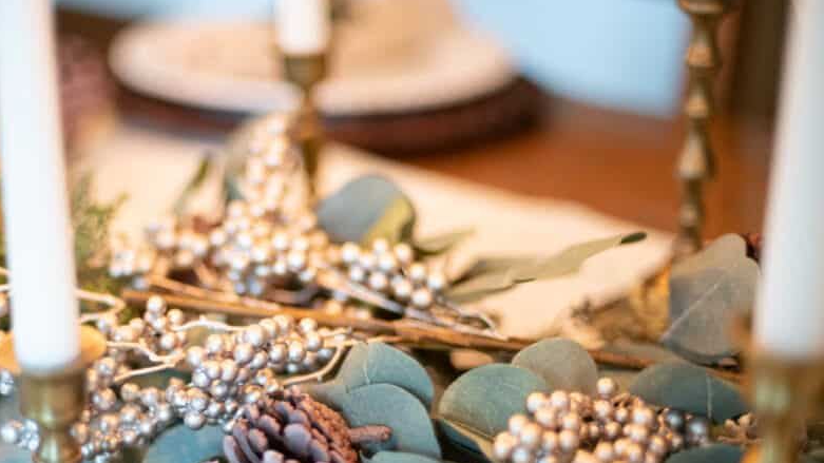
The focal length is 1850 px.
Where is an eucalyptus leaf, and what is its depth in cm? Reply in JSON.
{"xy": [536, 269], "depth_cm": 72.8}
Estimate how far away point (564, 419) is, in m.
0.64
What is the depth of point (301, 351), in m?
0.69
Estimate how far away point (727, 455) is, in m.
0.65
